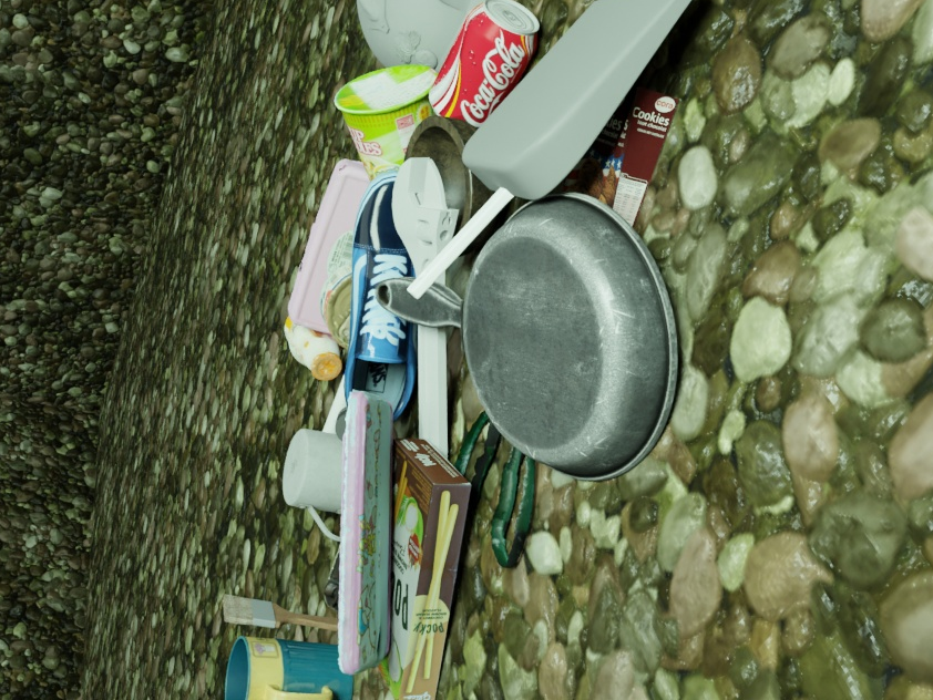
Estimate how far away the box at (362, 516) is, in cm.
82.6
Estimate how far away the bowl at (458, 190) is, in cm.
86.5
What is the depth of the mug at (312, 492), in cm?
104.8
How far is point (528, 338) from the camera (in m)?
0.702
